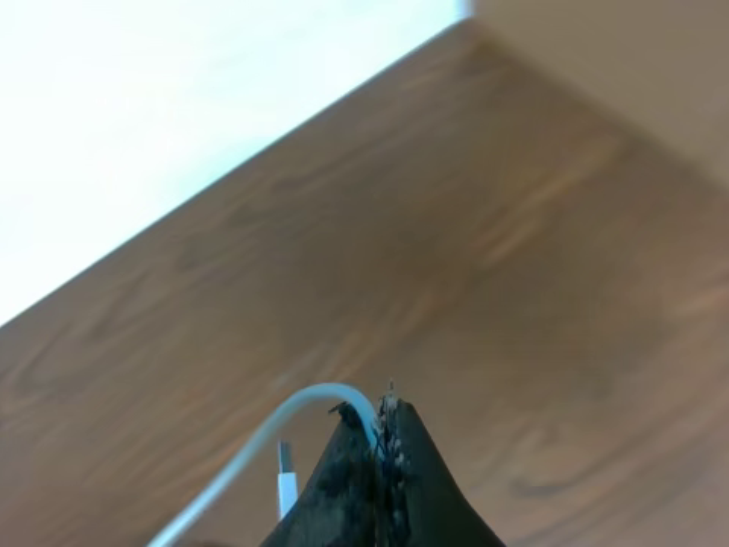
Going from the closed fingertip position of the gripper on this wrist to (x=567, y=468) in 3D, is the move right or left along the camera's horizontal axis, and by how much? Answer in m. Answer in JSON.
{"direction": "right", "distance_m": 0.189}

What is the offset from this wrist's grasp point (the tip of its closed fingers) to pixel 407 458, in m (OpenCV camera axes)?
(0.006, -0.006, -0.020)

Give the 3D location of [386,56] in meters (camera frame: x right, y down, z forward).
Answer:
(0.033, -0.324, 0.733)

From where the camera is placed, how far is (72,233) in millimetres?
627

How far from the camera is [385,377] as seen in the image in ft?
1.735

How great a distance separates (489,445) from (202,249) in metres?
0.427

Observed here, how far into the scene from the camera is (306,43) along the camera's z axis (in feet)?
2.090

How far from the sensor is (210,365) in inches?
22.58

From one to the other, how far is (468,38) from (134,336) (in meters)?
0.638

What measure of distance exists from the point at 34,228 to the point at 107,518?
1.132 ft

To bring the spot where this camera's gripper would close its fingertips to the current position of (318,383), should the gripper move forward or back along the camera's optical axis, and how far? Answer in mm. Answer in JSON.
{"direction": "forward", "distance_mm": 445}

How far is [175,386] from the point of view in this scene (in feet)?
1.868

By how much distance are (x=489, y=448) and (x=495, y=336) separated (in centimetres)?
11.6

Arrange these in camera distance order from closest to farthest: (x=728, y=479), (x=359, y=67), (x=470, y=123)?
(x=728, y=479)
(x=470, y=123)
(x=359, y=67)

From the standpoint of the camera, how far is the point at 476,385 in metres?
0.508

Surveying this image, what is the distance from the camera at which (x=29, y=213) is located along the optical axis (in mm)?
576

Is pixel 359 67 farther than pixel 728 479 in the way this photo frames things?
Yes

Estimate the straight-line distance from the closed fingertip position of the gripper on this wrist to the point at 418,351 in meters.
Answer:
0.447

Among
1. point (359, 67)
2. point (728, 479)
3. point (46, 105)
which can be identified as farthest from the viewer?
point (359, 67)

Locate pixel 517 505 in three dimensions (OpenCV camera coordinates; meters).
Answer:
(0.141, 0.213, 0.451)

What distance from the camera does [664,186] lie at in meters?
0.573

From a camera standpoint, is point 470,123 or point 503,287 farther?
point 470,123

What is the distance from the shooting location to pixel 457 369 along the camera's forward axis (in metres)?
0.518

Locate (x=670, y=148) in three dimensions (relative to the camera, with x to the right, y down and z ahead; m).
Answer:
(0.373, -0.152, 0.591)

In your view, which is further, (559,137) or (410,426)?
(559,137)

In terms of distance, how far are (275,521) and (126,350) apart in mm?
280

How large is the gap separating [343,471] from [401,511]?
0.41 inches
